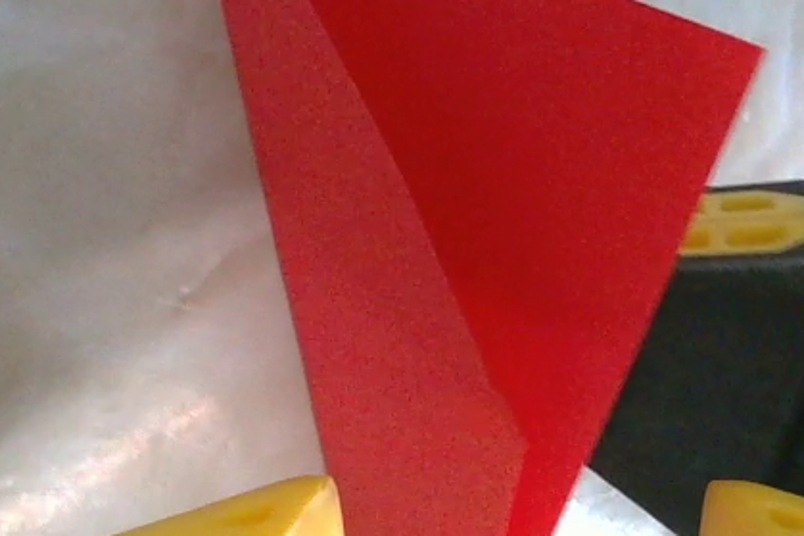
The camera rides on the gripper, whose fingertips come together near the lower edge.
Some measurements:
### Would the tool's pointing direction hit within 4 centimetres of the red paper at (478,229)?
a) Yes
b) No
a) Yes

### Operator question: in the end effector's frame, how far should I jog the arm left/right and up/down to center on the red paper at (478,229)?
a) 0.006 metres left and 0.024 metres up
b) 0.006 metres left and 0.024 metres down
a) 0.006 metres left and 0.024 metres up

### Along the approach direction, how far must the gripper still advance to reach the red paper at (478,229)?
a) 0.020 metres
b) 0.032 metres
b) 0.032 metres

